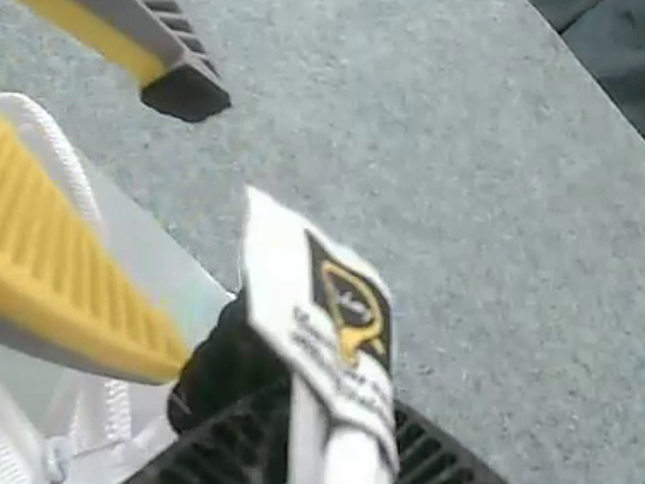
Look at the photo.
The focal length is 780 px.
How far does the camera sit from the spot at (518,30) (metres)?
Relative to the camera, the spot at (518,30) sits at a depth of 0.530 metres.

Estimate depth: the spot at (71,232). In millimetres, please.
The spot at (71,232) lies at roughly 126 millimetres from the camera.

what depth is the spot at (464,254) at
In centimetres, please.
Relative to the camera, the spot at (464,254) sits at a depth of 42.9 centimetres.

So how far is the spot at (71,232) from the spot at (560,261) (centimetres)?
A straight line from the spot at (71,232) to the spot at (560,261) would be 36.7 centimetres long.

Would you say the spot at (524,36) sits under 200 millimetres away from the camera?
Nope.

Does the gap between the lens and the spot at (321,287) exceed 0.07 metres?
Yep.

